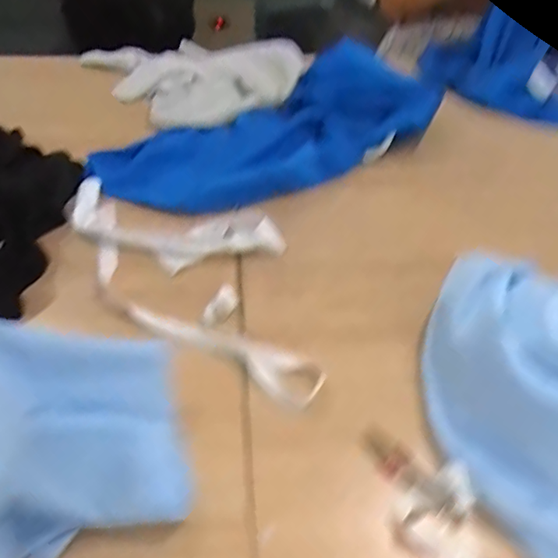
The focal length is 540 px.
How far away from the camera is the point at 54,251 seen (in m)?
0.70

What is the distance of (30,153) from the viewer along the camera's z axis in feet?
2.52

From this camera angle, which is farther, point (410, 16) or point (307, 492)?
point (410, 16)

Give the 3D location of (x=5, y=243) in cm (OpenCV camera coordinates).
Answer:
(-33.8, -4.4, 66.5)

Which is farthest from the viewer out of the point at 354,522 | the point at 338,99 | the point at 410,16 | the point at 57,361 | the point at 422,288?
the point at 410,16

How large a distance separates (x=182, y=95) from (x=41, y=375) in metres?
0.70

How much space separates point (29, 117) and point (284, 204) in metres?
0.55

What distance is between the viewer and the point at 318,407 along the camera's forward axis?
538mm

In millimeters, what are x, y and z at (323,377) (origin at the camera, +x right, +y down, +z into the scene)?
(46, 102, 558)

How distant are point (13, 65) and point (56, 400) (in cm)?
92.2

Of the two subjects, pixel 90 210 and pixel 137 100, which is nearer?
pixel 90 210

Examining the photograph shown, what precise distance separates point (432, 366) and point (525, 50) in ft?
2.61

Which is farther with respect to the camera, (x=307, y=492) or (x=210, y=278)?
(x=210, y=278)

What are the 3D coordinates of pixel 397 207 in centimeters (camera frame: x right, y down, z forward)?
(17.3, -10.4, 78.7)

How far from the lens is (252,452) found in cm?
49.7

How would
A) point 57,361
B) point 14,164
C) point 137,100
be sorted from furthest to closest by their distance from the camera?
point 137,100 → point 14,164 → point 57,361

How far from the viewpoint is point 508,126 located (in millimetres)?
951

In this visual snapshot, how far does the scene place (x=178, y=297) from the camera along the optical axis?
0.67m

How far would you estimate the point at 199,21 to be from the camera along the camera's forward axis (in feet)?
5.39

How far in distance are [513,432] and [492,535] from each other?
8.7 centimetres

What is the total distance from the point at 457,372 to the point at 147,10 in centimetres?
151.2

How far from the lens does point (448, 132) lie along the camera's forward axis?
0.93m

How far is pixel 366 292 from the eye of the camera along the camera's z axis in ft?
2.20
